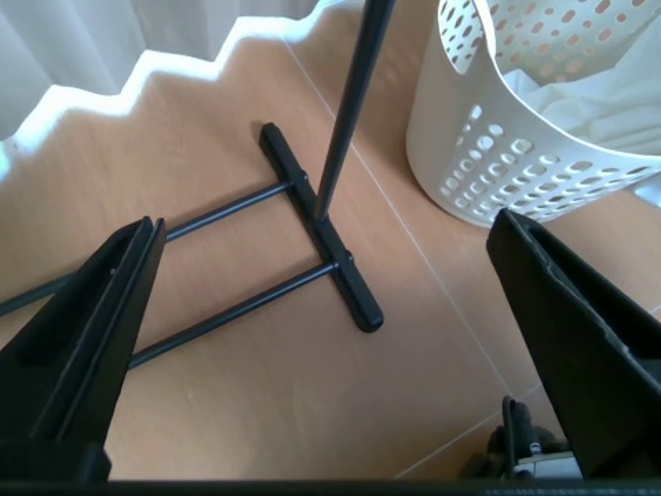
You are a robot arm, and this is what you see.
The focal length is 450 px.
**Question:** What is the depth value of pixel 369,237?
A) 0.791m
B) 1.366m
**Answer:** A

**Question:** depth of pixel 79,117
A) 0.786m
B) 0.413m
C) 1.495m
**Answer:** A

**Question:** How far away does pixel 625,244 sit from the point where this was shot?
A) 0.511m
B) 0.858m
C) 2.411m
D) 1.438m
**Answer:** B

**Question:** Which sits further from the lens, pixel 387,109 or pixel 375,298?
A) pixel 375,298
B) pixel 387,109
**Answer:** B

